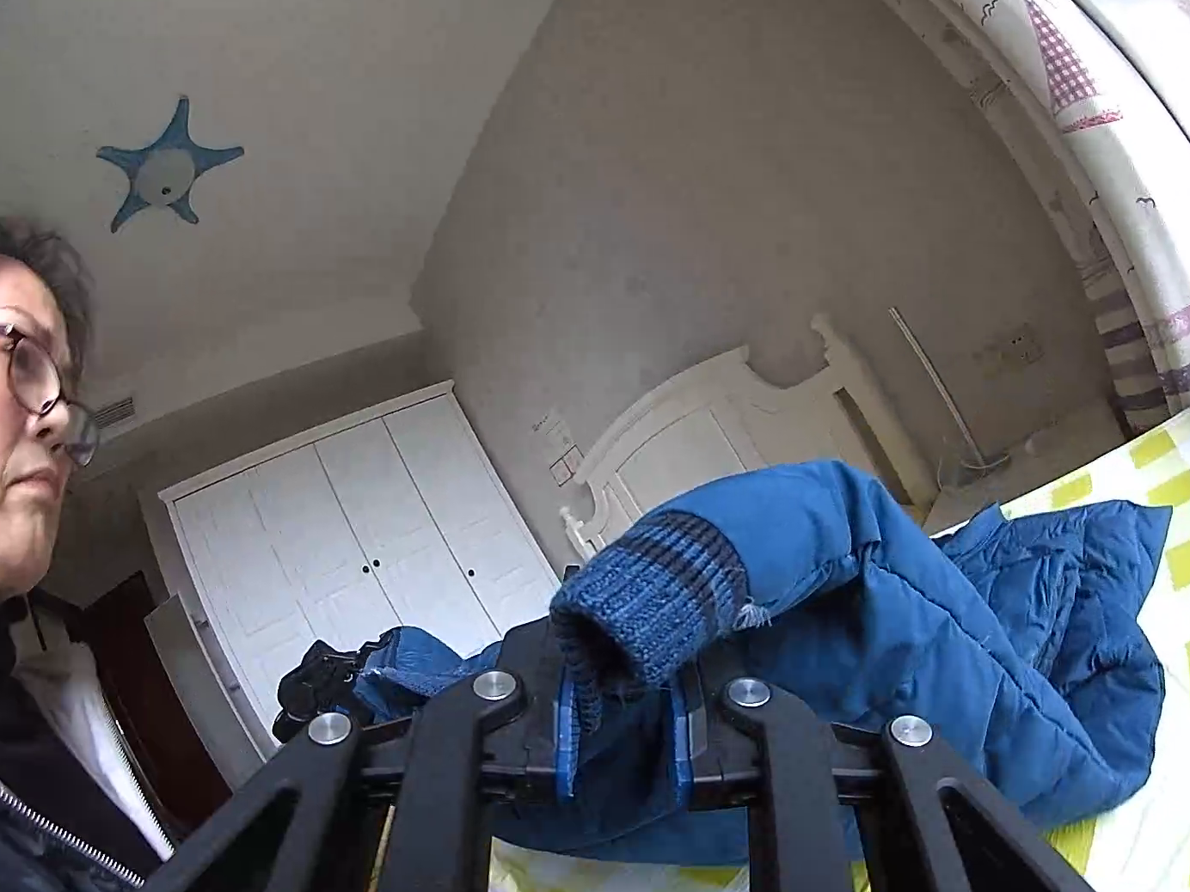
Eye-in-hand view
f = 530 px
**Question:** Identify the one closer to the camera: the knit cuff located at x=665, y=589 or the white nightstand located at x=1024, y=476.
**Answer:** knit cuff

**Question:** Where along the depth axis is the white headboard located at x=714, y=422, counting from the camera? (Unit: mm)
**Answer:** 1648

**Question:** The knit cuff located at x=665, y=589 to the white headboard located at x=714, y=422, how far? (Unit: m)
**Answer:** 1.594

